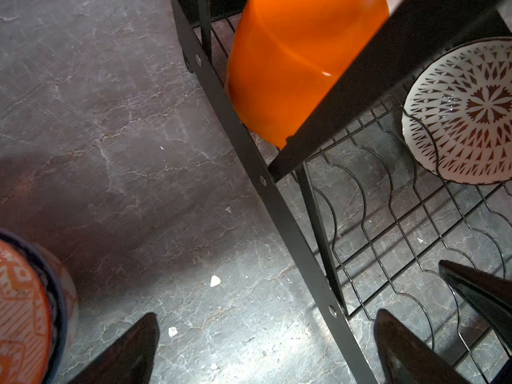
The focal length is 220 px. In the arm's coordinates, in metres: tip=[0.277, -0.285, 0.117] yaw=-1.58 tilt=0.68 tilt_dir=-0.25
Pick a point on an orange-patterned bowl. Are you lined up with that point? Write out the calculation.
Orange-patterned bowl: pixel (2, 313)
Going straight down, the gripper lands at: (241, 282)
Offset right in the picture ≈ -0.157 m
Offset up in the picture ≈ -0.009 m
Picture right, in the arm's axes = (cos(yaw), sin(yaw)) = (cos(-1.58), sin(-1.58)) = (-0.009, -1.000)
Picture up, in the arm's axes = (-sin(yaw), cos(yaw)) = (1.000, -0.009)
Move = offset right * picture right + offset up * picture up = -0.157 * (-0.009, -1.000) + (-0.009) * (1.000, -0.009) = (-0.008, 0.157) m
Target = tip + move = (0.277, -0.285) + (-0.008, 0.157) = (0.269, -0.128) m
Length of the move = sqrt((-0.008)^2 + 0.157^2) = 0.157 m
Lined up (within 0.02 m)? 0.157 >= 0.02, so no
